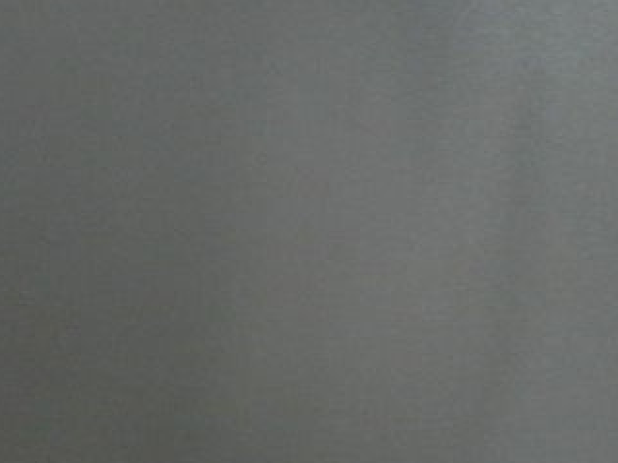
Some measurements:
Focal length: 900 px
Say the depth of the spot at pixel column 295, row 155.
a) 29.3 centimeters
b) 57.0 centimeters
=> a)
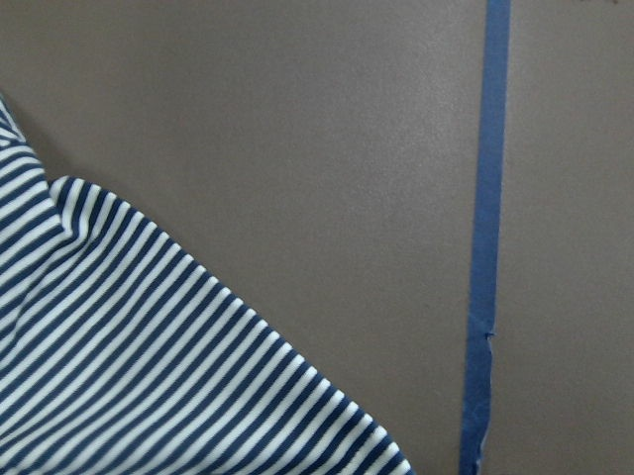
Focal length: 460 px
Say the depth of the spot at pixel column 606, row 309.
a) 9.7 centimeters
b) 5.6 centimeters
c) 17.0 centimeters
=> c)
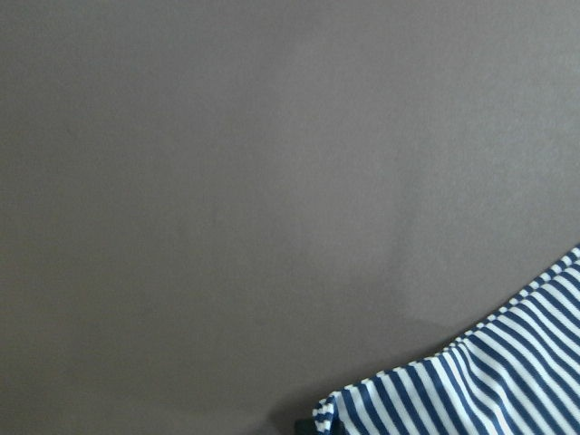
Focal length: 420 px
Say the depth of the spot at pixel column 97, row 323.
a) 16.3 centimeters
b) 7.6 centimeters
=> a)
